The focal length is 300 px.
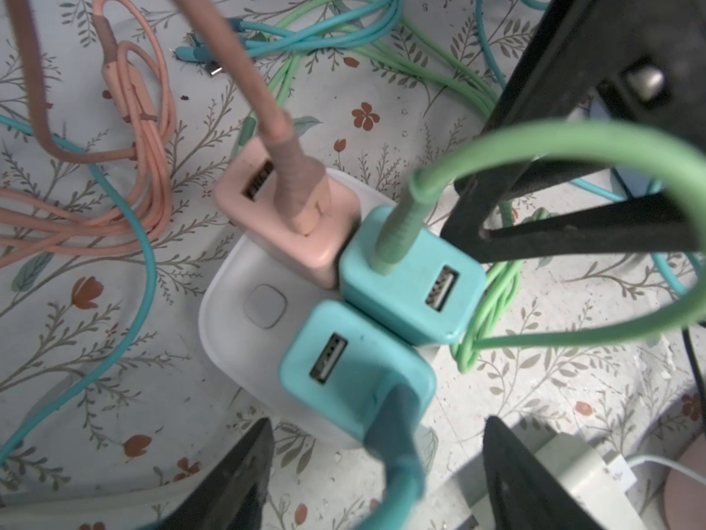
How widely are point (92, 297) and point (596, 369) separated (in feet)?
0.87

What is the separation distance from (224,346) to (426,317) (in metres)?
0.09

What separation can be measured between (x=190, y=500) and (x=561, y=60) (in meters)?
0.12

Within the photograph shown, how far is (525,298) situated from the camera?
0.519 ft

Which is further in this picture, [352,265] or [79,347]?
[79,347]

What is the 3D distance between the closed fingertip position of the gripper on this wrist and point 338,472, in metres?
0.07

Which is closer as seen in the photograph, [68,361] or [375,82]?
[68,361]

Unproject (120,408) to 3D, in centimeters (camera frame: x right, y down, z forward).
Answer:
(-10.9, 6.4, 15.1)

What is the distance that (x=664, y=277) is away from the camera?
15.5 centimetres

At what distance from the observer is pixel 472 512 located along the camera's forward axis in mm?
138

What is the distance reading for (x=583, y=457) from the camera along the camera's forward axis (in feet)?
0.40

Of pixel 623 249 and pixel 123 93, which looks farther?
pixel 123 93

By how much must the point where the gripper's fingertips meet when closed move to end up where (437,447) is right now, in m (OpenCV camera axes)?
(0.035, 0.034, 0.051)

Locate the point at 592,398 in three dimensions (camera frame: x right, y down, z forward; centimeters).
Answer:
(12.8, 6.6, 14.8)

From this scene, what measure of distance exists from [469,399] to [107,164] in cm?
22.8

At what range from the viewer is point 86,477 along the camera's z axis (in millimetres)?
146

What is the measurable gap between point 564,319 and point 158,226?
0.732 feet

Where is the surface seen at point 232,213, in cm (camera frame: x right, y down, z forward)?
(-3.4, -1.4, 8.8)

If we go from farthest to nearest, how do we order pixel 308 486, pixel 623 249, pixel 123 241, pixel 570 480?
pixel 123 241 > pixel 308 486 > pixel 570 480 > pixel 623 249

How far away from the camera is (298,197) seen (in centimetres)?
6.9

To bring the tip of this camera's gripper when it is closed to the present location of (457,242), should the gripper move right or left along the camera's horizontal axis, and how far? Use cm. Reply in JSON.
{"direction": "right", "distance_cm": 2.9}

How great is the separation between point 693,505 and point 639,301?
0.296 ft

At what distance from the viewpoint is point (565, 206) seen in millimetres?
168

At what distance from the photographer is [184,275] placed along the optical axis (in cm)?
16.3

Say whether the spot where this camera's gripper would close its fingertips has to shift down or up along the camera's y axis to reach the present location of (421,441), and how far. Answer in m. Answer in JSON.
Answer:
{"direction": "down", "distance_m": 0.031}

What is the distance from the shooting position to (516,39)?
19.0cm

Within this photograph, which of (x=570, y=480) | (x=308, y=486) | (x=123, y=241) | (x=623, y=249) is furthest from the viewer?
(x=123, y=241)
